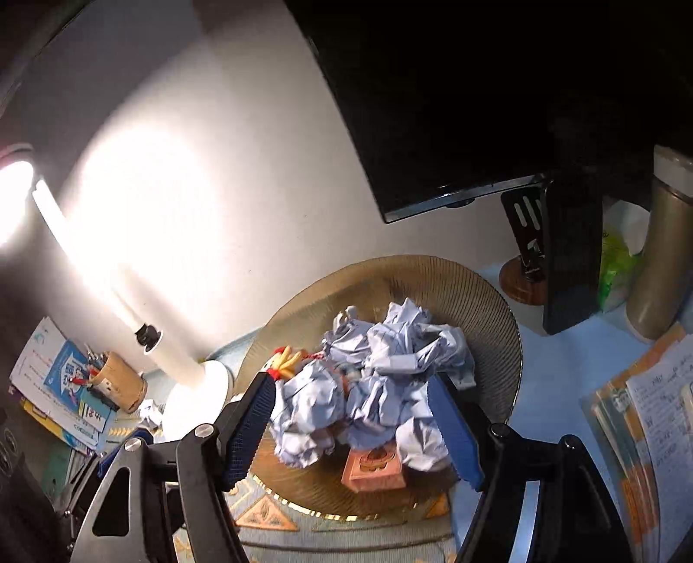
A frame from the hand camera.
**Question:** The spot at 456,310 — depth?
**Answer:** Around 9.9 inches

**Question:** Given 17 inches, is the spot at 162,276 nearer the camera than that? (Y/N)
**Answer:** Y

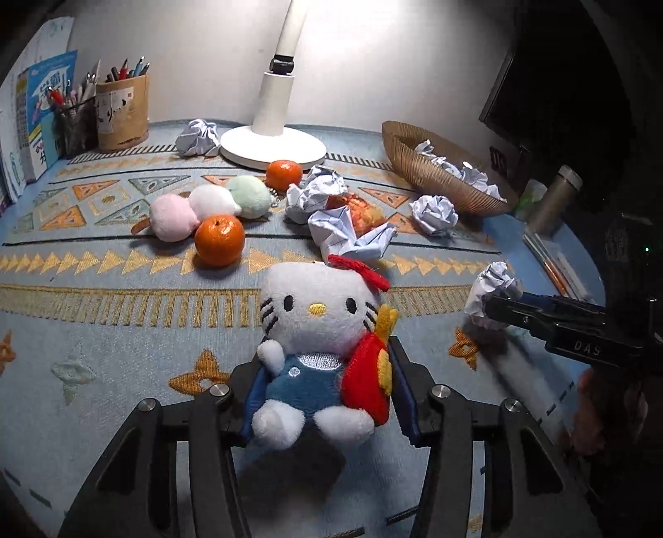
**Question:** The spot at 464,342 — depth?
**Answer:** Around 7.7 inches

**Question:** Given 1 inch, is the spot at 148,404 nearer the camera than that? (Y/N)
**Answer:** N

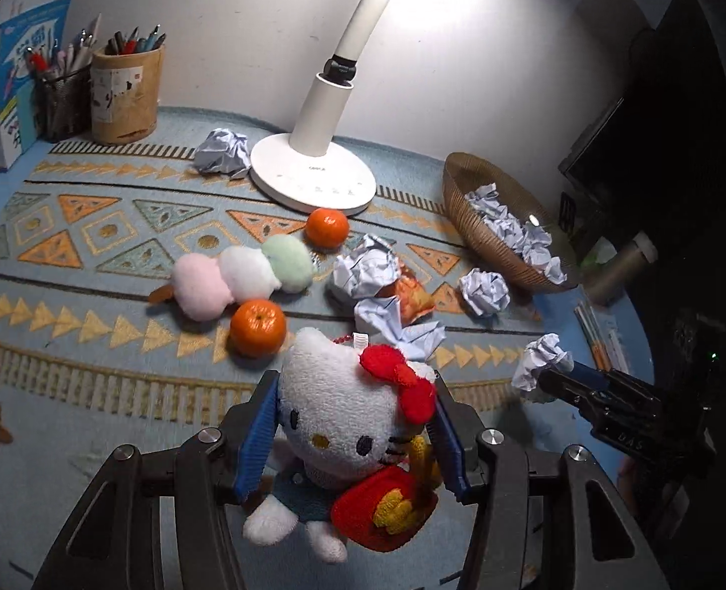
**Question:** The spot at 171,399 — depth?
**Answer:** Around 6.3 inches

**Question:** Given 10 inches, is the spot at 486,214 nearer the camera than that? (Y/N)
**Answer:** N

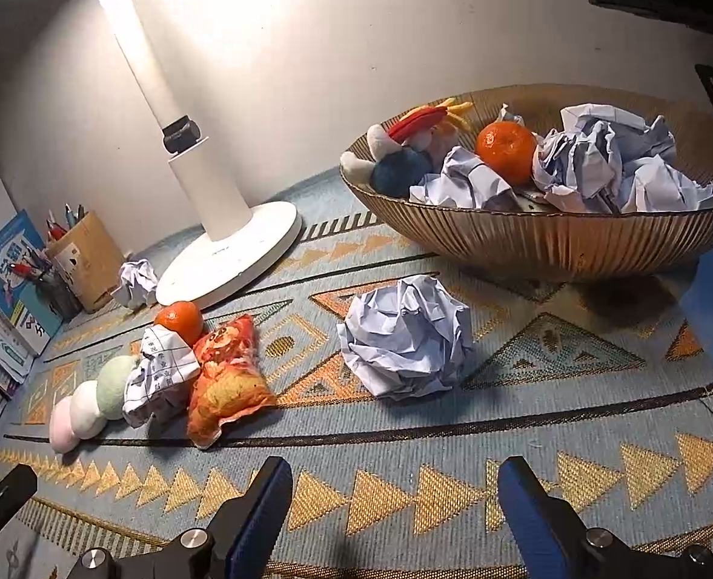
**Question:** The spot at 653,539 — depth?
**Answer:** Around 2.9 inches

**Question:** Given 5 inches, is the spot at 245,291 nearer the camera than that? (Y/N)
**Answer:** N

